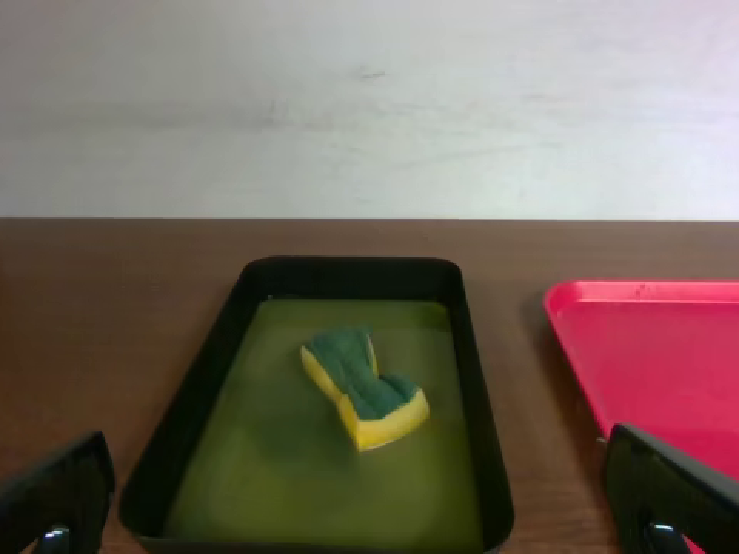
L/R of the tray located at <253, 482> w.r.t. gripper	Left.
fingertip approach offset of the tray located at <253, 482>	13.8 cm.
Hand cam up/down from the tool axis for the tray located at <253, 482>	Down.
